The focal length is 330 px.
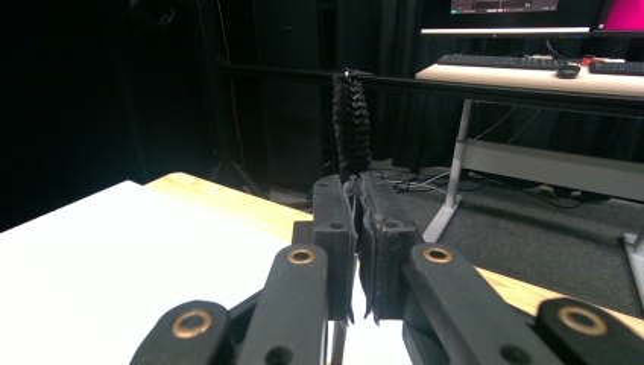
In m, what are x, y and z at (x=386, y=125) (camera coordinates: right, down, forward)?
(0.399, -0.348, 2.029)

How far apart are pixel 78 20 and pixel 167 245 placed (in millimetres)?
991

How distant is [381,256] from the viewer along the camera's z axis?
0.248 ft

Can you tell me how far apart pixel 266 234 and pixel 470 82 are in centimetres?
77.6

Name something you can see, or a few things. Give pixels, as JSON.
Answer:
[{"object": "brush", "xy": [350, 130]}]

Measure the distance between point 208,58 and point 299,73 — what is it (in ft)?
1.373

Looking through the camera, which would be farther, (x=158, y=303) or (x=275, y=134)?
(x=275, y=134)

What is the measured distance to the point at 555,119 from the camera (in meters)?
1.551

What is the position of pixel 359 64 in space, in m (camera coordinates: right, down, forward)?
(0.210, -0.653, 1.835)

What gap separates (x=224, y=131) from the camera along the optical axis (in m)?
1.479

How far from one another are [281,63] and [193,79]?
0.382 meters

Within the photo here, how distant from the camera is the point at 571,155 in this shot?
54.24 inches

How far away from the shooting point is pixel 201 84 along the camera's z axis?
1.412 m

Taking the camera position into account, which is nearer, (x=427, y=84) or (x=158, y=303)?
(x=158, y=303)

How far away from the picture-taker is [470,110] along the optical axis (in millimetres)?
1409

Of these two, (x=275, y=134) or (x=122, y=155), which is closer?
(x=122, y=155)

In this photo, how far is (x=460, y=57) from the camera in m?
1.316

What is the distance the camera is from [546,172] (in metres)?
1.430
